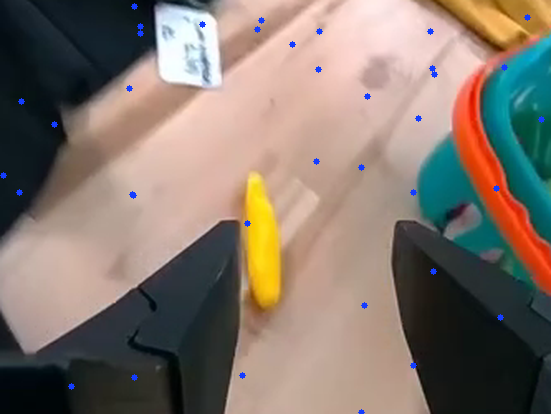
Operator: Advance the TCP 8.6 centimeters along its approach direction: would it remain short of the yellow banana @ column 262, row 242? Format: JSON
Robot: {"result": true}
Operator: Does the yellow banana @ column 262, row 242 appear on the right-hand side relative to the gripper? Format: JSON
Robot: {"result": false}
